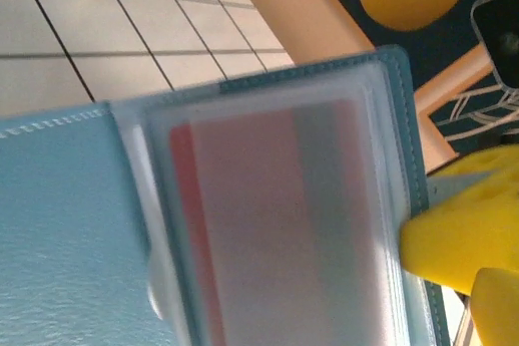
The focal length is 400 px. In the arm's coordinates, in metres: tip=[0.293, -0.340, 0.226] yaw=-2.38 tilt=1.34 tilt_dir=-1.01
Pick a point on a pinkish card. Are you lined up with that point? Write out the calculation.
Pinkish card: at (281, 240)
Spot straight below the gripper: (188, 334)
Error right in the picture ≈ 0.009 m
Error up in the picture ≈ 0.021 m
Picture right, in the arm's axes = (cos(yaw), sin(yaw)) = (cos(-2.38), sin(-2.38)) = (-0.724, -0.690)
Picture up, in the arm's axes = (-sin(yaw), cos(yaw)) = (0.690, -0.724)
Move = error right × picture right + error up × picture up = 0.009 × (-0.724, -0.690) + 0.021 × (0.690, -0.724) = (0.008, -0.021) m
New position = tip + move = (0.293, -0.340) + (0.008, -0.021) = (0.301, -0.361) m
Length of the move = √(0.008² + (-0.021)²) = 0.022 m
Lined up (within 0.02 m)? 0.022 ≥ 0.02, so no
